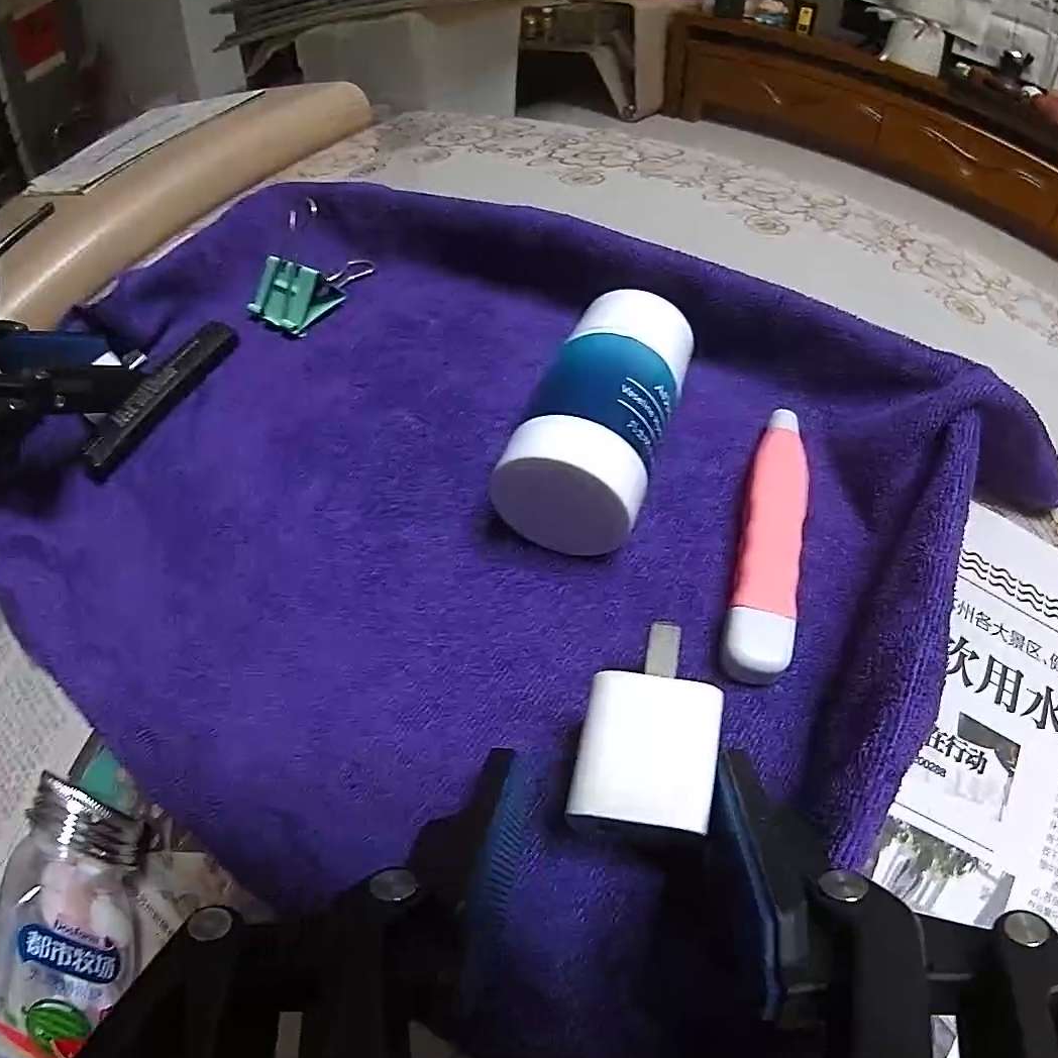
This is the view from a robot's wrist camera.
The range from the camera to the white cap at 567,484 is 135 millimetres.
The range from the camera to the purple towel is 146 millimetres.
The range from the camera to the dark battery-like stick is 188 millimetres.
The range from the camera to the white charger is 110 millimetres.
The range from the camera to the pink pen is 137 millimetres.
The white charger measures 25 millimetres across.
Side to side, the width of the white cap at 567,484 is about 33 millimetres.
